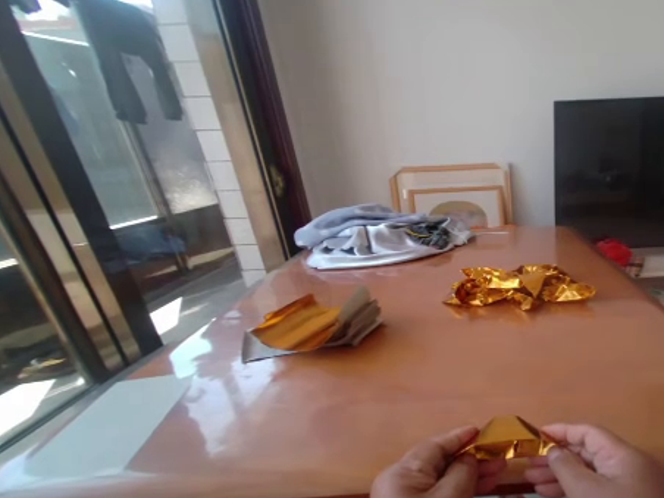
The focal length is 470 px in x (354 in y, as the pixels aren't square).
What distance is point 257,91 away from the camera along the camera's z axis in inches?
66.37

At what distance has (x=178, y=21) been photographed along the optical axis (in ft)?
5.588

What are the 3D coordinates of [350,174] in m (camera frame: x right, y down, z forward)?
(0.088, -0.403, 2.002)

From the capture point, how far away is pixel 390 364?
2.078 feet

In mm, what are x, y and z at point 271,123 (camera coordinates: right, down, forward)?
(-179, -556, 1758)

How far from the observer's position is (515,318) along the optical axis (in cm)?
73.3

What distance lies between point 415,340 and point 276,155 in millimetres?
1280

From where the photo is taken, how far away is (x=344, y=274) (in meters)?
1.369

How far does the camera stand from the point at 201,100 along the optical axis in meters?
1.846

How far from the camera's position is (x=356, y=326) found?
0.708 metres

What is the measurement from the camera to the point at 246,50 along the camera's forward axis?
5.471 ft

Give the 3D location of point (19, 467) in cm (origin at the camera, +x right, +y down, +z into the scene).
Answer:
(-62.8, 62.4, 123.8)

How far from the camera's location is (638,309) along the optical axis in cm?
66.0
